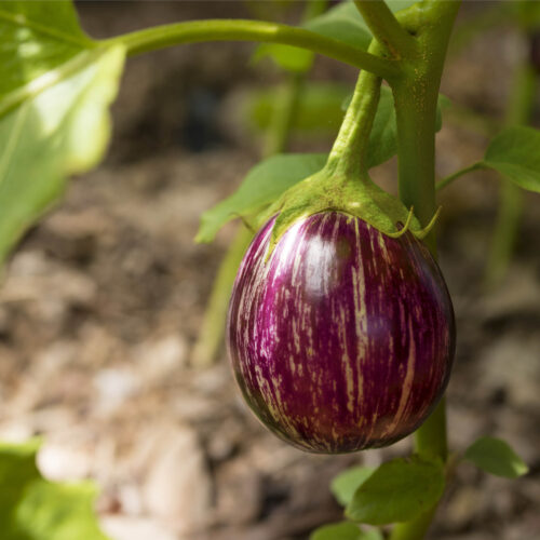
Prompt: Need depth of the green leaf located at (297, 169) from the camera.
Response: Roughly 17 in.

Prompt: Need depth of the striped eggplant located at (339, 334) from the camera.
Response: Roughly 14 in.

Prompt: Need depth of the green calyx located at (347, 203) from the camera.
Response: Roughly 14 in.

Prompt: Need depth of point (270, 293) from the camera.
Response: Roughly 14 in.

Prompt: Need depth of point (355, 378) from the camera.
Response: Roughly 14 in.

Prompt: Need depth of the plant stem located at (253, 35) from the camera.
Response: Roughly 14 in.

